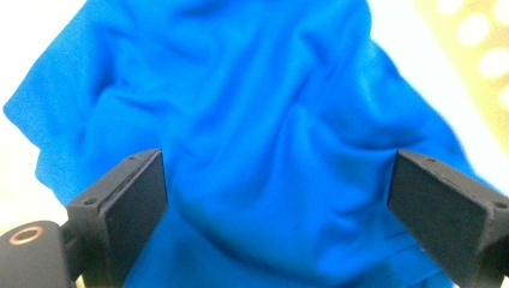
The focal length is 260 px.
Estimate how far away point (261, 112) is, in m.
0.096
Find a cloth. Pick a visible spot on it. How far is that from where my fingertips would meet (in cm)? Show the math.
Where the fingertips would meet: at (276, 161), depth ≈ 11.4 cm
Cloth: at (258, 137), depth ≈ 9.5 cm
Ahead = object depth - fingertip depth = 9.5 - 11.4 = -1.9 cm
Right of the fingertips ≈ -0.8 cm
Down from the fingertips ≈ -1.0 cm
Distance = √(ahead² + right² + down²) = √((-1.9)² + (-0.8)² + (-1.0)²) = 2.3 cm
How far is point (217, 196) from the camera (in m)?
0.094
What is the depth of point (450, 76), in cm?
11.4
